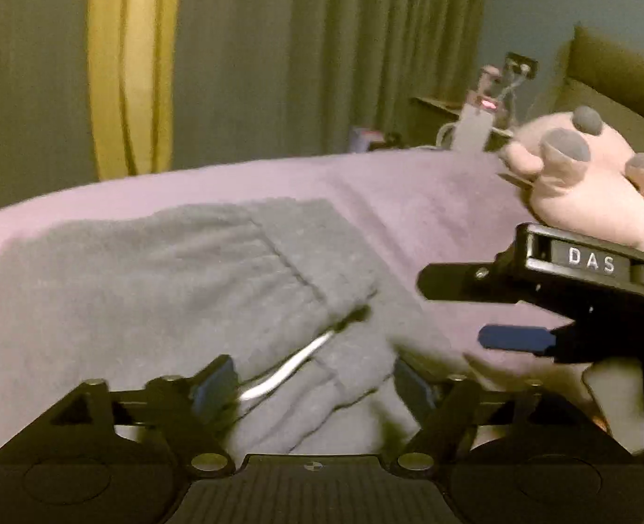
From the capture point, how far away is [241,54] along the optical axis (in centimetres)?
99.3

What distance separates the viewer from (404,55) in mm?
1250

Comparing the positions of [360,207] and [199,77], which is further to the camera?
[199,77]

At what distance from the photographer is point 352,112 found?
1301mm

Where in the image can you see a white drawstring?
(288, 368)

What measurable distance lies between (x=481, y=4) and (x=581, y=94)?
807mm

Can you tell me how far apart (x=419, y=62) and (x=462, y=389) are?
155.8cm

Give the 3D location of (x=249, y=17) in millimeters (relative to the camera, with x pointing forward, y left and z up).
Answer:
(935, 230, 811)

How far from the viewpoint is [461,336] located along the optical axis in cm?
30.7

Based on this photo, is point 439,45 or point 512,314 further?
point 439,45

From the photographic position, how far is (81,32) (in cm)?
67.9

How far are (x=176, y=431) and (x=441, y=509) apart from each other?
6.0 centimetres

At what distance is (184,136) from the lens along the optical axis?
1052mm

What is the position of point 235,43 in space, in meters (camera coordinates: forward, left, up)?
(0.965, 0.275, 0.719)

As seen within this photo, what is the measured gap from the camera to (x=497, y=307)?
347 mm

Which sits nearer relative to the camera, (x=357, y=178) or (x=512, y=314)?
(x=512, y=314)

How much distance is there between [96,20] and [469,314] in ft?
3.857

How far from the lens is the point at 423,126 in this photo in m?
1.349
